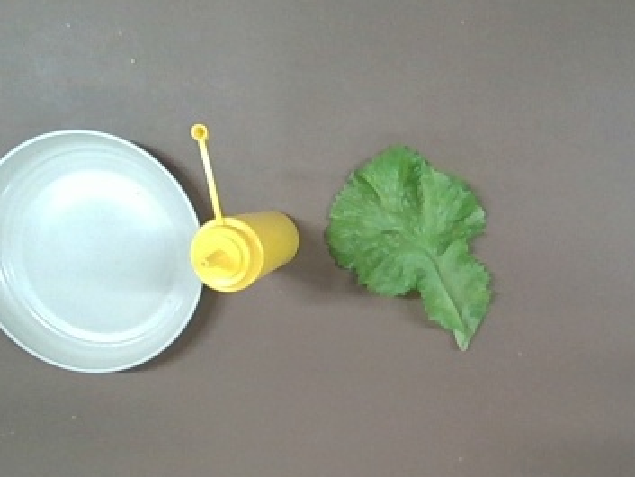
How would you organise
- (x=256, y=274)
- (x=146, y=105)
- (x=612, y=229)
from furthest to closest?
(x=146, y=105)
(x=612, y=229)
(x=256, y=274)

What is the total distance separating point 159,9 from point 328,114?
0.519 ft

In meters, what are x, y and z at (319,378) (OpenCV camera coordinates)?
(0.002, 0.121, 0.594)

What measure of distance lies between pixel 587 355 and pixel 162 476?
0.388 metres

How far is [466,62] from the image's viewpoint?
560 mm

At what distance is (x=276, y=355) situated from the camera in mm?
599

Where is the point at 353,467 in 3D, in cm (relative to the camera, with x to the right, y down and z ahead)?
(3.1, 20.1, 59.4)

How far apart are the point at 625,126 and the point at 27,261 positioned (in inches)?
19.96

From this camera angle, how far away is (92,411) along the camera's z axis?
0.628 metres

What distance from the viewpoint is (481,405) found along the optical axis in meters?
0.574

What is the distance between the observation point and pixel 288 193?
0.589 meters

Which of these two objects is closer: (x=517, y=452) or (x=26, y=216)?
(x=517, y=452)

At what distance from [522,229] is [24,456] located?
48.6 cm

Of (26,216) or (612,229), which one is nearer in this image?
(612,229)

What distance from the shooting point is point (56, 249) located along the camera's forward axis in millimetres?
615

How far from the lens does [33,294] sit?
620 mm

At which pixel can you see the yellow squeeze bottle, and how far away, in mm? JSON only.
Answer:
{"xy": [240, 249], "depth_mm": 439}

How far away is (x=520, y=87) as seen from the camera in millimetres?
555

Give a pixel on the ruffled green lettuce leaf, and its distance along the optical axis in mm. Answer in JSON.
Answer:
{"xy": [409, 238], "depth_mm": 561}
